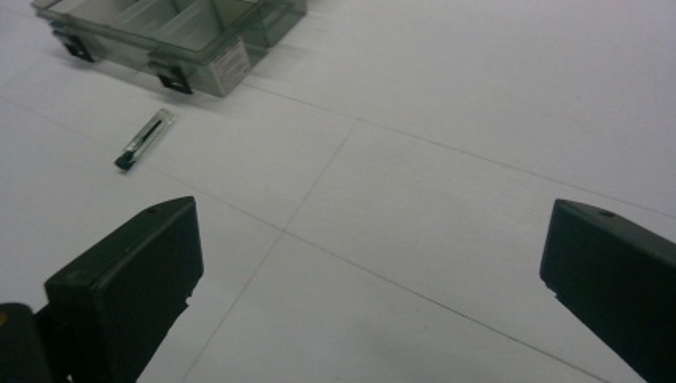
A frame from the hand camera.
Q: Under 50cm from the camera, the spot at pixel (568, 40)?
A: yes
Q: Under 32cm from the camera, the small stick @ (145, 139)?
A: yes
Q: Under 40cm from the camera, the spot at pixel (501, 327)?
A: yes
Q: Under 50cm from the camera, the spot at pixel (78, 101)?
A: yes
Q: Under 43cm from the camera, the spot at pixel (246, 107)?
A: yes
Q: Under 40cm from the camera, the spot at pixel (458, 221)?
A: yes
